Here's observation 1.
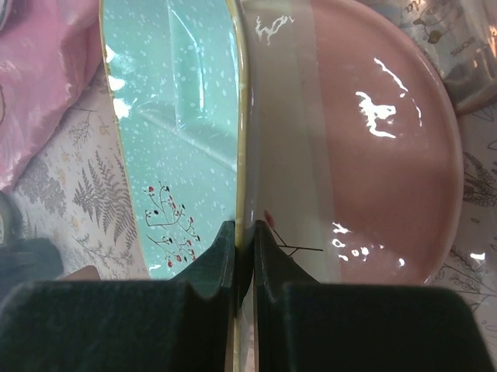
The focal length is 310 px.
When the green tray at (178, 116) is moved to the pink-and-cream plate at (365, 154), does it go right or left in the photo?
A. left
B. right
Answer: B
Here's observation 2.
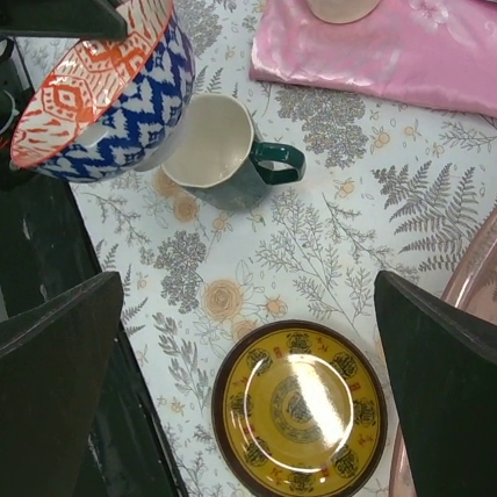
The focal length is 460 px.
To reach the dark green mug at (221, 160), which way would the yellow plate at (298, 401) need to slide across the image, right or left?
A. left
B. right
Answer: A
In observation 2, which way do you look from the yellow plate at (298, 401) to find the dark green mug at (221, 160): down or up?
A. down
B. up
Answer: B
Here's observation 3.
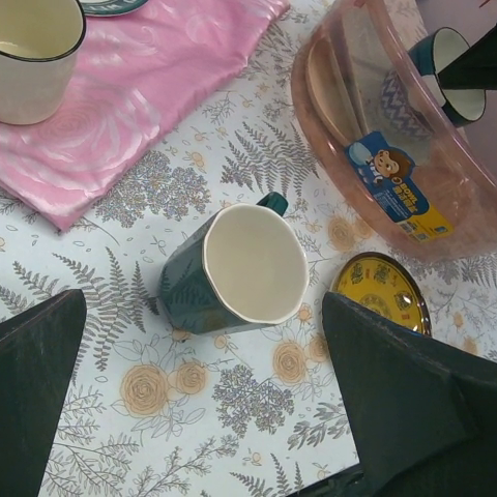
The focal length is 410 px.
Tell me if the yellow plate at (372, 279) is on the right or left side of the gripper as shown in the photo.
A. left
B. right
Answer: B
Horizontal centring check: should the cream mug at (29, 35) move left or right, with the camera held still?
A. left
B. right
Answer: B
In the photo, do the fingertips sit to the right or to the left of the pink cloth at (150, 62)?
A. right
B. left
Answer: A
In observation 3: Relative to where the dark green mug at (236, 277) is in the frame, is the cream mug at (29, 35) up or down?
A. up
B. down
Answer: A
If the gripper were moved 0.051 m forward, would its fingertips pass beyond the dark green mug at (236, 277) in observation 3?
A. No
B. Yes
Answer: A
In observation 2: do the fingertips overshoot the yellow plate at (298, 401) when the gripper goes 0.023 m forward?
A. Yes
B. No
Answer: B
